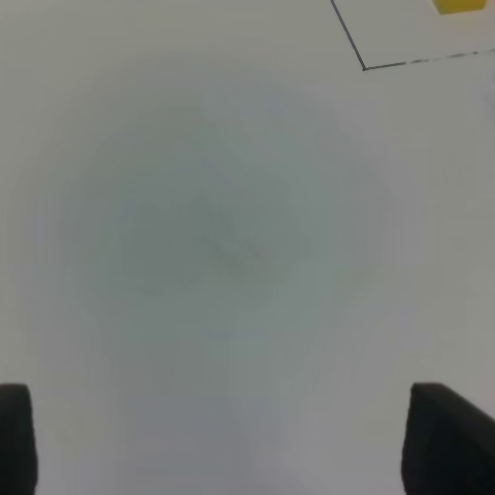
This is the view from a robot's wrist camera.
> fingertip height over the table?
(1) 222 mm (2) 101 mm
1
